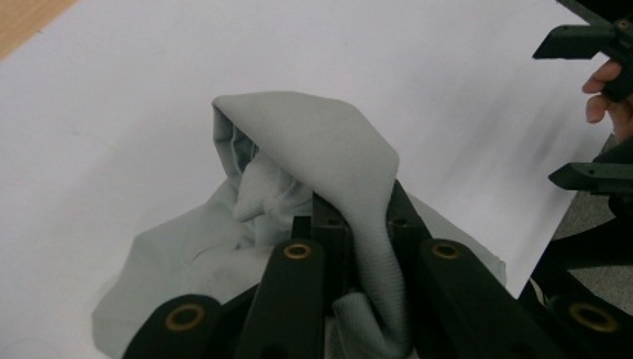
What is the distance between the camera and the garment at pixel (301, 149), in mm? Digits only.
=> 102
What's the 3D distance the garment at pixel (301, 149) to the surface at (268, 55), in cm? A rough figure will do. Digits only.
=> 25
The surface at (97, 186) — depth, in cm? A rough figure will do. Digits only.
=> 28
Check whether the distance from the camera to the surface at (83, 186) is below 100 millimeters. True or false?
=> false
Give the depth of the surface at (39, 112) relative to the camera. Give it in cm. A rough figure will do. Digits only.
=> 29
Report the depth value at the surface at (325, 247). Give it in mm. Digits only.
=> 83
